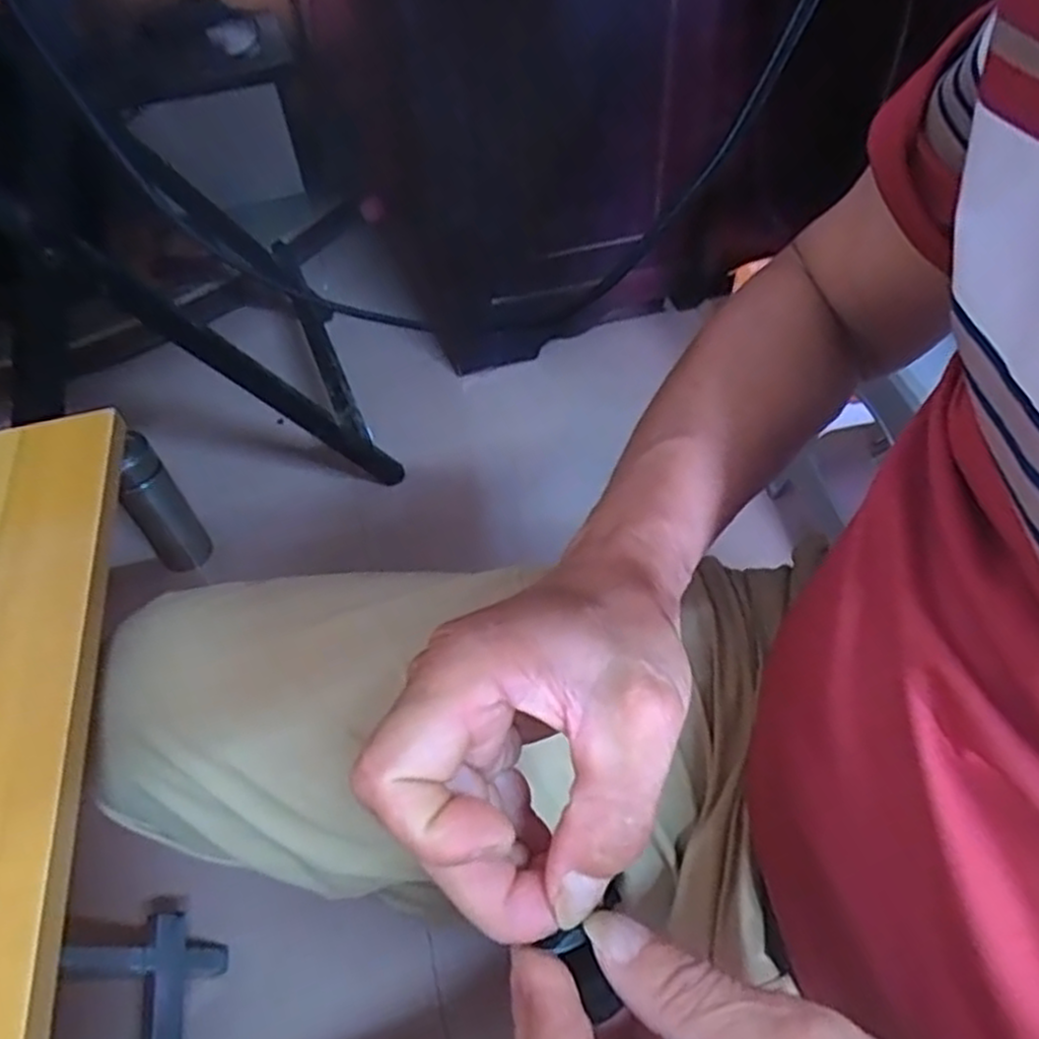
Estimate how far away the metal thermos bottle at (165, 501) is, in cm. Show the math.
Endpoints: (125, 435), (207, 562)
Real size ≈ 18.0 cm
Size in the image = √((207 − 125)² + (562 − 435)²) = 151 px
Focal length ≈ 760 px
Distance from the camera = focal length × real size ÷ size in the image = 760 × 18.0 ÷ 151 = 90.6 cm
